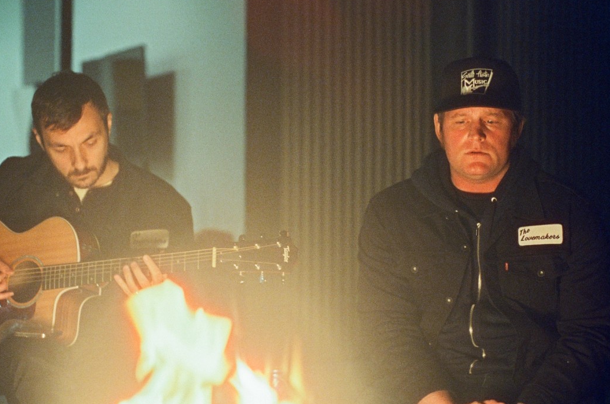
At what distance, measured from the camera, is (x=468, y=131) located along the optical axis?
101 inches

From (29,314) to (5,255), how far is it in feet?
0.80

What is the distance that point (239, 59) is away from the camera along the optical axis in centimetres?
363

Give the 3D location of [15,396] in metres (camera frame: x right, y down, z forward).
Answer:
(-0.96, 0.64, 2.70)

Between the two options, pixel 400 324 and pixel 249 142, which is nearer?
pixel 400 324

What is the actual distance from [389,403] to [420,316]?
1.00 ft

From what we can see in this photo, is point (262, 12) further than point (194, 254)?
Yes

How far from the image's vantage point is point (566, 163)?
4.33 meters

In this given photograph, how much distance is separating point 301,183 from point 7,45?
6.18 metres

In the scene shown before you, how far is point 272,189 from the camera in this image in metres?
3.65

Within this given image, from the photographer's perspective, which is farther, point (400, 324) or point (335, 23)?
point (335, 23)

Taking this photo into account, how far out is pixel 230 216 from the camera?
377 cm

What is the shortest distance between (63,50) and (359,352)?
7.39 ft

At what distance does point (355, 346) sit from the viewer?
3880 millimetres

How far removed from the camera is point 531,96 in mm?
4225

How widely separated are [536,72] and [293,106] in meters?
1.34

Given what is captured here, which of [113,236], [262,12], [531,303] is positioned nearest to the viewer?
[531,303]

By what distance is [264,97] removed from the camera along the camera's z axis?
3.62 m

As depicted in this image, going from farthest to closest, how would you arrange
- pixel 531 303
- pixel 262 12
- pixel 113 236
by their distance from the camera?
pixel 262 12 → pixel 113 236 → pixel 531 303

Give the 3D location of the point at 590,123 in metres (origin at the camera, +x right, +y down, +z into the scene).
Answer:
(1.48, -0.41, 4.37)

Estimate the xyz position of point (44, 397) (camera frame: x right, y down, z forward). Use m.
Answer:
(-0.82, 0.62, 2.59)

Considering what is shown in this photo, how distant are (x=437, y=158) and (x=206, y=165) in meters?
1.52

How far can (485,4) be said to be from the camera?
403cm
